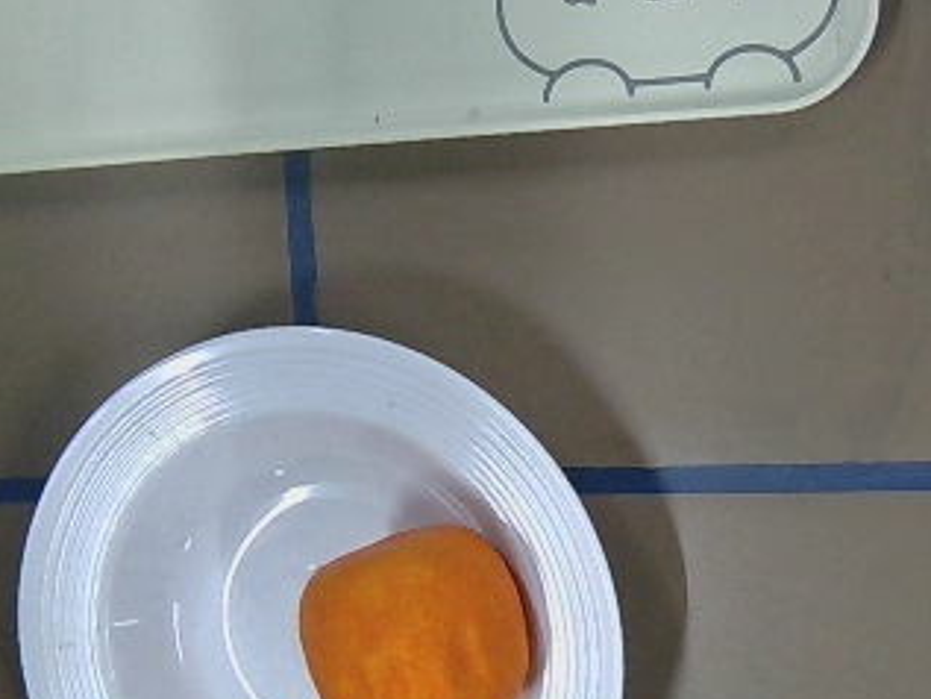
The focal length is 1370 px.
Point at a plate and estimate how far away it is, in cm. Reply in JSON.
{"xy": [265, 453], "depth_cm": 48.2}
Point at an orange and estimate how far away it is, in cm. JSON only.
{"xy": [415, 638], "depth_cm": 42.5}
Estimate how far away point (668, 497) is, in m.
0.477
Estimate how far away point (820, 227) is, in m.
0.456
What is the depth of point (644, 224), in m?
0.467
